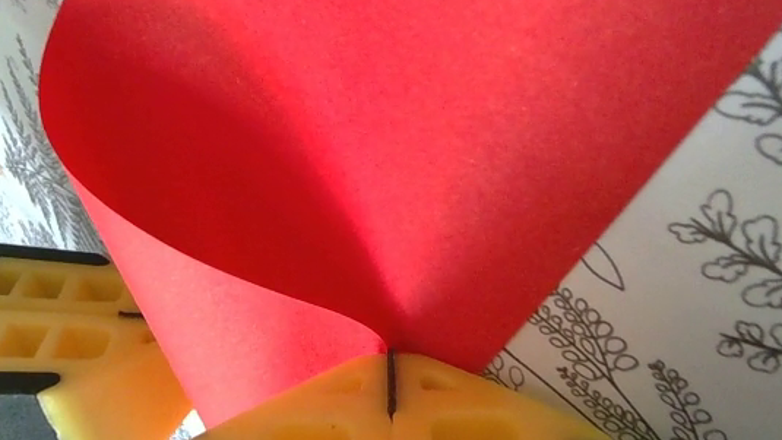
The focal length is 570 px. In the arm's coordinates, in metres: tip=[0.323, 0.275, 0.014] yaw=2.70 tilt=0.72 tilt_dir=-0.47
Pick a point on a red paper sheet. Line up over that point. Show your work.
Red paper sheet: pixel (371, 62)
Going straight down, the gripper lands at: (408, 367)
Offset right in the image ≈ -0.005 m
Offset up in the image ≈ 0.052 m
Image right, in the arm's axes = (cos(yaw), sin(yaw)) = (cos(2.70), sin(2.70)) = (-0.904, 0.427)
Image up, in the arm's axes = (-sin(yaw), cos(yaw)) = (-0.427, -0.904)
Move = offset right · image right + offset up · image up = -0.005 · (-0.904, 0.427) + 0.052 · (-0.427, -0.904) = (-0.018, -0.049) m
Goal = tip + move = (0.323, 0.275) + (-0.018, -0.049) = (0.305, 0.226) m
Distance to move = √((-0.018)² + (-0.049)²) = 0.052 m
Lined up already (within 0.02 m)? 0.052 ≥ 0.02, so no
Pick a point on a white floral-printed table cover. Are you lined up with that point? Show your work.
White floral-printed table cover: pixel (693, 336)
Going straight down, the gripper lands at: (408, 367)
Offset right in the image ≈ 0.039 m
Offset up in the image ≈ 0.030 m
Image right, in the arm's axes = (cos(yaw), sin(yaw)) = (cos(2.70), sin(2.70)) = (-0.904, 0.427)
Image up, in the arm's axes = (-sin(yaw), cos(yaw)) = (-0.427, -0.904)
Move = offset right · image right + offset up · image up = 0.039 · (-0.904, 0.427) + 0.030 · (-0.427, -0.904) = (-0.048, -0.010) m
Goal = tip + move = (0.323, 0.275) + (-0.048, -0.010) = (0.275, 0.265) m
Distance to move = √((-0.048)² + (-0.010)²) = 0.049 m
Lined up (within 0.02 m)? 0.049 ≥ 0.02, so no
